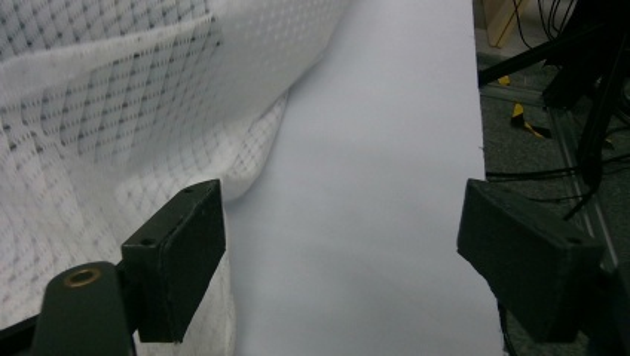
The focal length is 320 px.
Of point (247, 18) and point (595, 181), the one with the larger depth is point (595, 181).
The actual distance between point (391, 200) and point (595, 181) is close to 108.0 centimetres.
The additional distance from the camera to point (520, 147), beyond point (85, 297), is 101.5 centimetres.
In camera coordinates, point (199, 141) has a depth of 16.3 centimetres.
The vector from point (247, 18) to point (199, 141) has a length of 6.5 centimetres.
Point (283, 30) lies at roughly 17.3 centimetres from the camera.
